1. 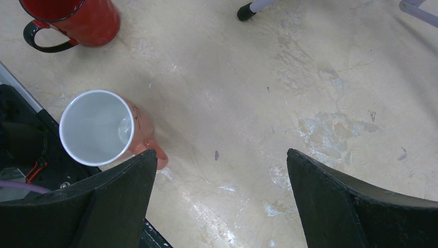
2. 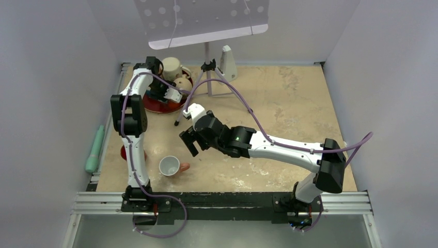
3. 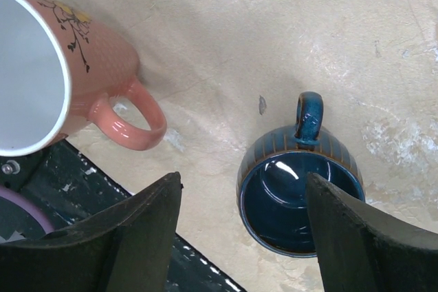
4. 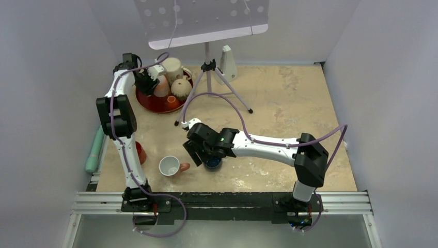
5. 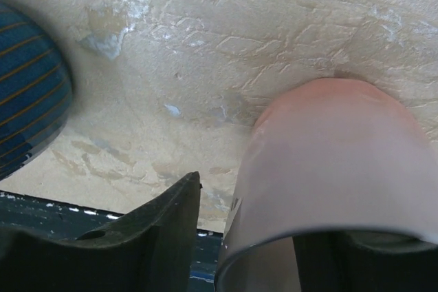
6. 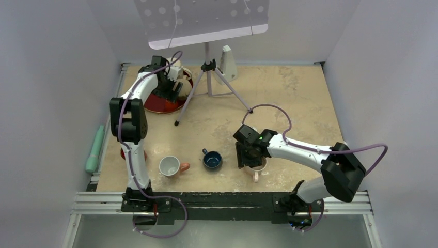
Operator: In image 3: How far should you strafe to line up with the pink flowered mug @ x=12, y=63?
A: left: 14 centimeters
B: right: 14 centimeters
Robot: A
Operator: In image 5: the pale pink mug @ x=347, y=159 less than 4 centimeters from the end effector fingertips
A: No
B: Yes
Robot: A
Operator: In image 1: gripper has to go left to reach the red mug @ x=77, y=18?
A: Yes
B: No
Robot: A
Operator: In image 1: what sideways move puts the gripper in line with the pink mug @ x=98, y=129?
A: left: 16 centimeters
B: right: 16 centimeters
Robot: A
